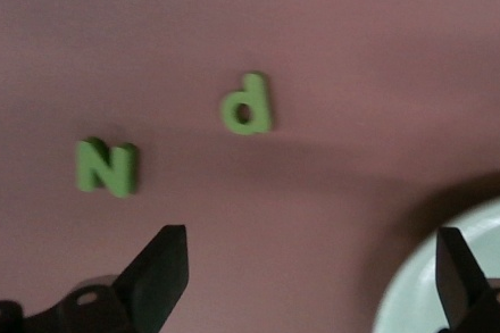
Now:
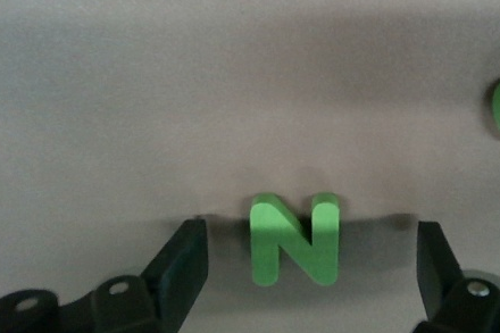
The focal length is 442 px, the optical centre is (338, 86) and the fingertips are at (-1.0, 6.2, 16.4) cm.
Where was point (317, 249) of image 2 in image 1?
[117, 175]
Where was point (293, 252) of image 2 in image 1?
[102, 175]
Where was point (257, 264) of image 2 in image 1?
[81, 178]
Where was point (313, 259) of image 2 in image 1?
[114, 181]
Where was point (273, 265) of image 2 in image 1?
[90, 180]
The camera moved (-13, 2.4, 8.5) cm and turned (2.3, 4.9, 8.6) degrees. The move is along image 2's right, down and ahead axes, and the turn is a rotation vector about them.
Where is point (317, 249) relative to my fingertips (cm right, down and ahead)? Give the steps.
Same point in image 1: (117, 175)
Lens distortion: small
Corrected for the turn = (117, 175) rotated by (-2.3, -4.9, -8.6) degrees = (83, 235)
Disparity in x = 83 - 317 = -234 px
Pixels from centre = 83 - 338 = -255 px
Depth = (focal length * move right - pixels from centre * move ahead) / disparity = (442 * (-13) - (-255) * 8.5) / (-234) = (-5746 - (-2167.5)) / (-234) = -3578.5 / (-234) = 15.3 cm
Right of the camera = (x - centre x) * depth / focal length = (317 - 338) * 15.3 / 442 = -0.7 cm
Down from the camera = (y - centre y) * depth / focal length = (249 - 86) * 15.3 / 442 = 5.6 cm
Offset = (right, down, depth) - fingertips = (-0.7, 5.6, 15.3) - (-1.0, 6.2, 16.4) = (0.3, -0.6, -1.1) cm
Between the fingers? yes
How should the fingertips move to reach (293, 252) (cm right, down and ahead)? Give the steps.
Same point in image 1: (102, 175)
Lens distortion: small
Corrected for the turn = (102, 175) rotated by (-2.3, -4.9, -8.6) degrees = (67, 238)
Disparity in x = 67 - 293 = -226 px
Pixels from centre = 67 - 338 = -271 px
Depth = (focal length * move right - pixels from centre * move ahead) / disparity = (442 * (-13) - (-271) * 8.5) / (-226) = (-5746 - (-2303.5)) / (-226) = -3442.5 / (-226) = 15.2 cm
Right of the camera = (x - centre x) * depth / focal length = (293 - 338) * 15.2 / 442 = -1.5 cm
Down from the camera = (y - centre y) * depth / focal length = (252 - 86) * 15.2 / 442 = 5.7 cm
Offset = (right, down, depth) - fingertips = (-1.5, 5.7, 15.2) - (-1.0, 6.2, 16.4) = (-0.5, -0.5, -1.2) cm
Between the fingers? yes
